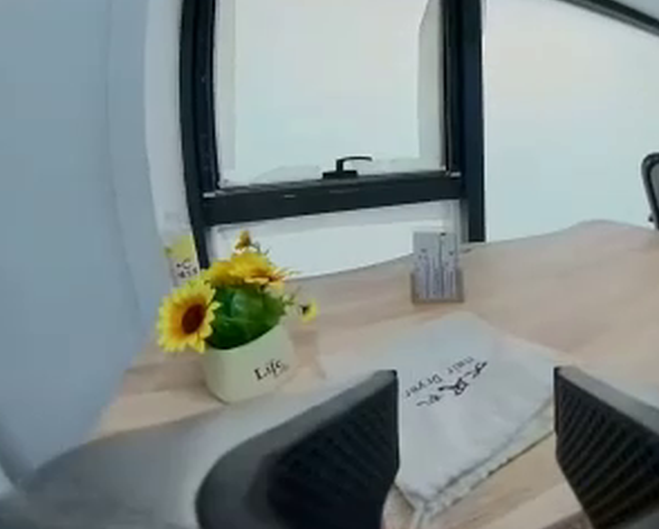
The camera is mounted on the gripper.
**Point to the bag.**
460,404

